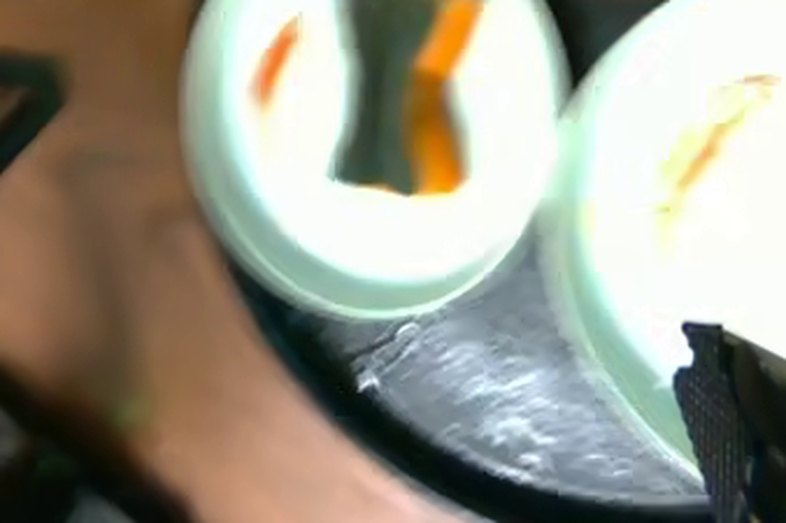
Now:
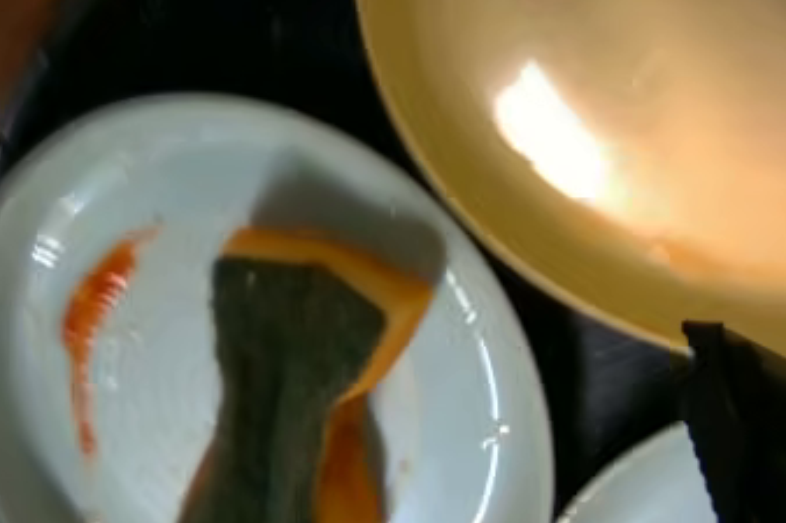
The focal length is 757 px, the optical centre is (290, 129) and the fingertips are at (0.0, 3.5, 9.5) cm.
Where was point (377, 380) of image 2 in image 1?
[449, 54]
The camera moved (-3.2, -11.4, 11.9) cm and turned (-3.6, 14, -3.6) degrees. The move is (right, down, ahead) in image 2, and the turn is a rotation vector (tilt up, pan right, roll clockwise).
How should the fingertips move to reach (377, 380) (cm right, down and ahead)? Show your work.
Same point in image 1: (449, 54)
Lens distortion: small
Without the rotation = (449, 54) rotated by (3.6, -14, 3.6) degrees = (268, 12)
Shift in y = 12 - 380 = -368 px
Pixels from centre = 12 - 129 = -117 px
Depth = (focal length * move down - pixels from centre * move ahead) / shift = (757 * (-11.4) - (-117) * 11.9) / (-368) = (-8629.8 - (-1392.3)) / (-368) = -7237.5 / (-368) = 19.7 cm
Right of the camera = (x - centre x) * depth / focal length = (377 - 290) * 19.7 / 757 = 2.3 cm
Down from the camera = (y - centre y) * depth / focal length = (380 - 129) * 19.7 / 757 = 6.5 cm
From the fingertips = (right, down, depth) - fingertips = (2.3, 6.5, 19.7) - (0.0, 3.5, 9.5) = (2.3, 3.0, 10.2) cm
Would closing now pinch that exact spot? no
